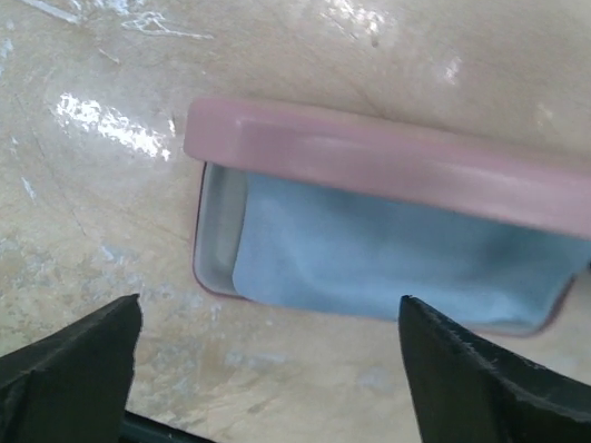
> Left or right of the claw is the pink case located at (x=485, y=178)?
Right
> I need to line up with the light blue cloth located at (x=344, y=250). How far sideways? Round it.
Right 3cm
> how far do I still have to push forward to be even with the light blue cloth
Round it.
4cm
